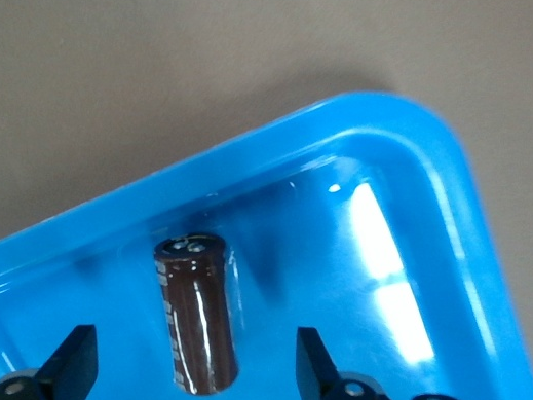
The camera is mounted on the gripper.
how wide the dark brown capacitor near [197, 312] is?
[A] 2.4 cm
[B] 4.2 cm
[A]

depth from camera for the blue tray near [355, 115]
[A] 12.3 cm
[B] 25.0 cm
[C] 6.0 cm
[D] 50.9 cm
[A]

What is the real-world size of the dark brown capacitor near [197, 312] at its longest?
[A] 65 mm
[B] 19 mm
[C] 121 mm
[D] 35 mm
[A]

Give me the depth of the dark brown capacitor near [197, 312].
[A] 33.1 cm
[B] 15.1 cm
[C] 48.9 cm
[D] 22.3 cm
[B]

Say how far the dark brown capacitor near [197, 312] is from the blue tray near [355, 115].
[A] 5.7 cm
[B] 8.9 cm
[B]

